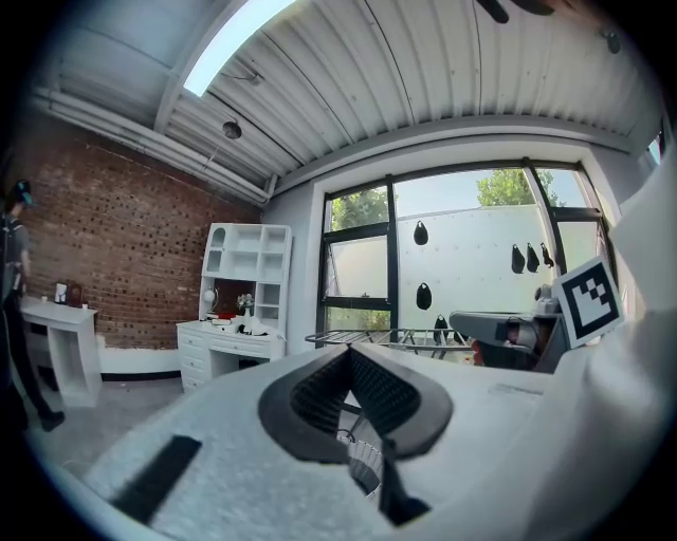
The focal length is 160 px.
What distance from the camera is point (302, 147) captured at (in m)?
1.728

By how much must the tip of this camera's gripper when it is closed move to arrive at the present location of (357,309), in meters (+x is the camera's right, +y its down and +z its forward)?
(0.132, 0.427, 1.602)

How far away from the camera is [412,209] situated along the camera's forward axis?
1686mm

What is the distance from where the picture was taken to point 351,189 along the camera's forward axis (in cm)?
208.9

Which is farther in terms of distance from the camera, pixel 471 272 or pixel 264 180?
pixel 264 180

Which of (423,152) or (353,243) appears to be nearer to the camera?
(423,152)

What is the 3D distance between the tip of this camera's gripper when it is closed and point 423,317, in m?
1.596

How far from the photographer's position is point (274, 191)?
2.334m

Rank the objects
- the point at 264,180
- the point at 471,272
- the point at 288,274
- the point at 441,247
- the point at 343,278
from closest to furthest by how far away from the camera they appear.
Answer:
the point at 471,272, the point at 441,247, the point at 288,274, the point at 343,278, the point at 264,180

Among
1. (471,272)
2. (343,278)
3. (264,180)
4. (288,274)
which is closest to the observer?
(471,272)

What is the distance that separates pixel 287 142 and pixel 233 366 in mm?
2762

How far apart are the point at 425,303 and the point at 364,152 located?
1.765m

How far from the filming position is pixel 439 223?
1503 mm

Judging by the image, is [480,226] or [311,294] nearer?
[480,226]

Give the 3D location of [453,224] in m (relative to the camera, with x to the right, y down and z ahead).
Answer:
(1.115, -0.419, 1.429)

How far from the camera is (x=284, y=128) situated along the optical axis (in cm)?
142.2

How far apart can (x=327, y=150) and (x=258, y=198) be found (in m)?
1.226

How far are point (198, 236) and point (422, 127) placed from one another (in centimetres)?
293.7

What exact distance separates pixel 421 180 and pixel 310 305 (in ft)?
6.608

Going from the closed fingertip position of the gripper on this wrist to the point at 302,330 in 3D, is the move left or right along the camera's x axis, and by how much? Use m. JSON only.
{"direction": "left", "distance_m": 0.483}

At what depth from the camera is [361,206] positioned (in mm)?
2029

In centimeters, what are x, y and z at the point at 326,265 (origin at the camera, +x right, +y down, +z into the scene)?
(-23.1, 0.4, 205.4)

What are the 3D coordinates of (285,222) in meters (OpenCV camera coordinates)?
(-0.855, -0.624, 2.192)

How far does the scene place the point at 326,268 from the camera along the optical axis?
204.7 cm

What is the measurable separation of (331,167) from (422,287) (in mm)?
1783

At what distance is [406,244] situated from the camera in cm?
164.6

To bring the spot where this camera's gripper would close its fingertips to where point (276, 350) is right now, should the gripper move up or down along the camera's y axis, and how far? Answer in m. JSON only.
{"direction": "down", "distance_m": 0.760}
